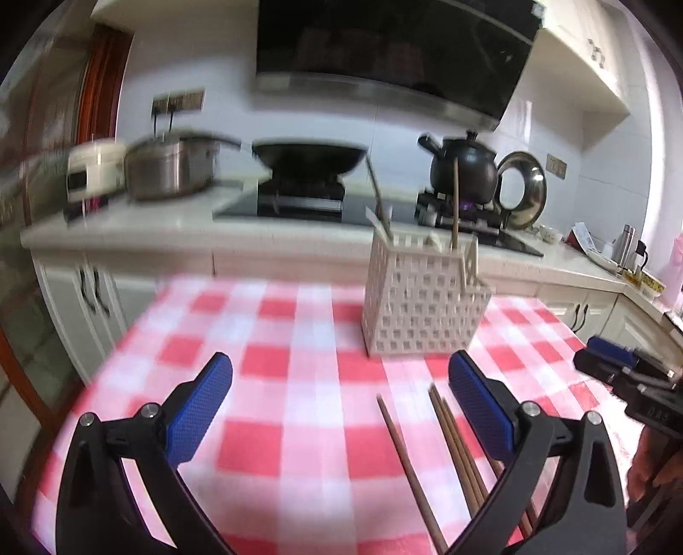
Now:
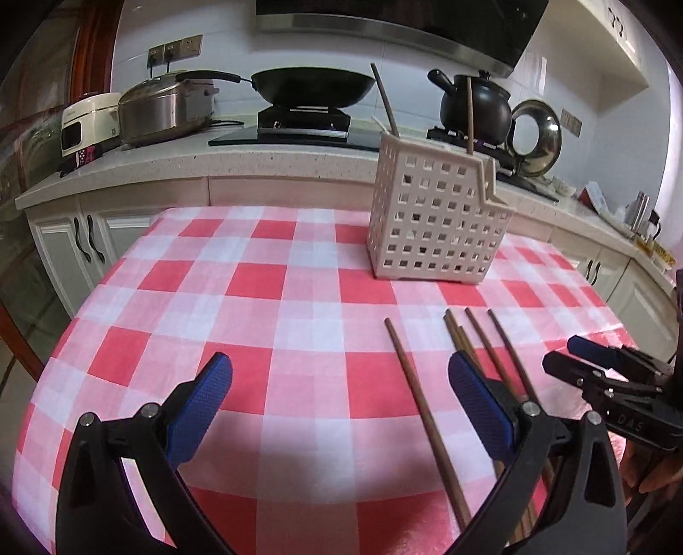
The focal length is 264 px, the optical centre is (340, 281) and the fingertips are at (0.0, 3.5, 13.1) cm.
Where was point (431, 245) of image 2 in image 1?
[418, 329]
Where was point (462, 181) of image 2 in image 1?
[446, 273]
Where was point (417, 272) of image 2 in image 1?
[406, 353]
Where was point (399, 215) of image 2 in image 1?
[389, 306]
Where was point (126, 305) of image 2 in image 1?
[143, 376]
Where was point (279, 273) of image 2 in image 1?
[284, 354]
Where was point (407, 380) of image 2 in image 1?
[396, 449]
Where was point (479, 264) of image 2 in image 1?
[462, 340]
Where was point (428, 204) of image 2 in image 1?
[415, 295]
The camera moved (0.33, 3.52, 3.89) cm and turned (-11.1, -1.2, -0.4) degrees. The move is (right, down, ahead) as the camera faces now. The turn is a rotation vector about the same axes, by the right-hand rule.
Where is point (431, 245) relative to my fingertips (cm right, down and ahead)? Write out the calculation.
Same point in image 1: (418, 329)
Lens distortion: too large to triangulate
Depth ~ 25.9 cm
Right of the camera ~ 9.4 cm
Down from the camera ~ -3.7 cm
Offset = (right, down, depth) - fingertips = (9.4, -3.7, 25.9) - (0.0, 3.5, 13.1) = (9.4, -7.2, 12.8) cm
Between the fingers? no
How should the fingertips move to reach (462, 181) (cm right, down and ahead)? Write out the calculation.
Same point in image 1: (446, 273)
Lens distortion: too large to triangulate
Depth ~ 21.4 cm
Right of the camera ~ 11.4 cm
Down from the camera ~ -9.3 cm
Offset = (right, down, depth) - fingertips = (11.4, -9.3, 21.4) - (0.0, 3.5, 13.1) = (11.4, -12.8, 8.3) cm
Between the fingers? no
